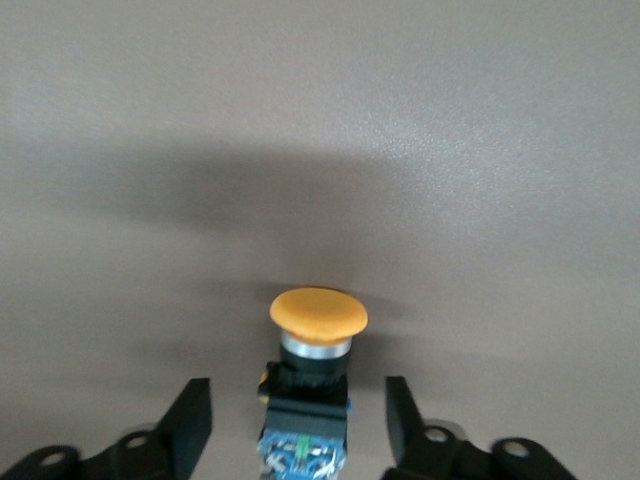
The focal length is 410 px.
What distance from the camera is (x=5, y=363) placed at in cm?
19.7

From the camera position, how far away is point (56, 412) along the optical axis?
0.20 m

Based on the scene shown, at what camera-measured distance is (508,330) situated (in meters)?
0.18

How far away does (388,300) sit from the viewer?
7.14 inches

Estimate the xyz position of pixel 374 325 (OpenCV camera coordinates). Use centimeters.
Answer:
(2.5, 3.9, 18.4)

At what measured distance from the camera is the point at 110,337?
19.2 cm

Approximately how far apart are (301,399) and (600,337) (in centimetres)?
13.6

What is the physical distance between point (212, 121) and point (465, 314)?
0.14 metres

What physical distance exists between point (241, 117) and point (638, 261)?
180mm

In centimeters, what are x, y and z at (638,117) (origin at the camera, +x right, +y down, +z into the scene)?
(12.8, -4.9, 16.1)

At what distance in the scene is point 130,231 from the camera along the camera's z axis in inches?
7.16

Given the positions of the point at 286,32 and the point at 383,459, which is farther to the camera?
the point at 383,459

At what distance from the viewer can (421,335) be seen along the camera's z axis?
18.3 centimetres

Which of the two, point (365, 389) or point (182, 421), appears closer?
point (182, 421)

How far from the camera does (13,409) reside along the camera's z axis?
0.20 m

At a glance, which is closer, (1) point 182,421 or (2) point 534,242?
(1) point 182,421

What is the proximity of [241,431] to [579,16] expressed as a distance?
0.23 metres
